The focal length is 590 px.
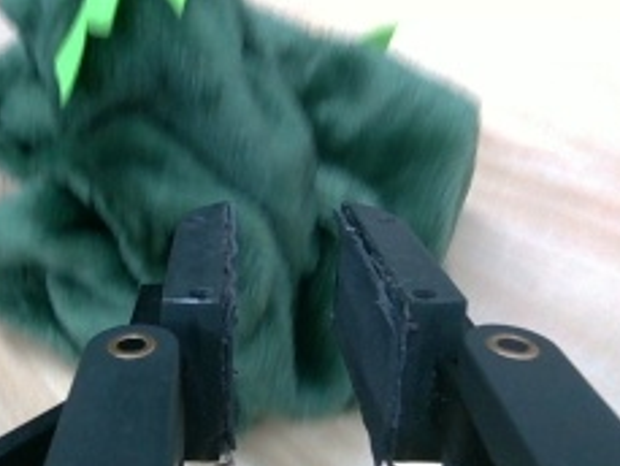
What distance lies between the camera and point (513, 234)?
0.632ft

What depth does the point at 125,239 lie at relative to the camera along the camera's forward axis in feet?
0.46

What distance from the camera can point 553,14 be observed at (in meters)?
0.25

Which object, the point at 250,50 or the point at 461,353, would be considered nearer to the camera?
the point at 461,353

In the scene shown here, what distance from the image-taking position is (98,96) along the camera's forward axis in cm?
13.2

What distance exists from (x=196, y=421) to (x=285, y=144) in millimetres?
75

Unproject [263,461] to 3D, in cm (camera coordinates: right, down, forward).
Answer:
(-1.3, 6.1, 15.8)

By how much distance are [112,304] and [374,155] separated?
0.250 feet

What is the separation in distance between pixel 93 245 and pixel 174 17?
0.203ft

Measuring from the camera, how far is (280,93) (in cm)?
14.1

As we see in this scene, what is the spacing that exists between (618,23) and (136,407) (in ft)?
0.82

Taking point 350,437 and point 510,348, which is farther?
point 350,437

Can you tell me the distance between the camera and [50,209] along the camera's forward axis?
149 millimetres

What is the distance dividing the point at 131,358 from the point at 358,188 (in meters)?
0.09

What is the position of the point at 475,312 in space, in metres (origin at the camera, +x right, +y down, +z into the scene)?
(0.047, 0.023, 0.179)

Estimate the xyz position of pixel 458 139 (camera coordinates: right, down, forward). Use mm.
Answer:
(36, -23, 149)

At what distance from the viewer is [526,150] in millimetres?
210

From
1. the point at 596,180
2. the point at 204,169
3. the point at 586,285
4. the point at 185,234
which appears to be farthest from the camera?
the point at 596,180

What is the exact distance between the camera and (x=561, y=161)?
8.15 inches

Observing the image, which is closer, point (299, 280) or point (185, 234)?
point (185, 234)

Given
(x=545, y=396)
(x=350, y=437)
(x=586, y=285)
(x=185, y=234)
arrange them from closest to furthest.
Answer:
(x=545, y=396) < (x=185, y=234) < (x=350, y=437) < (x=586, y=285)

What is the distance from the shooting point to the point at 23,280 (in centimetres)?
15.8

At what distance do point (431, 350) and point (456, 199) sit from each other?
82 mm
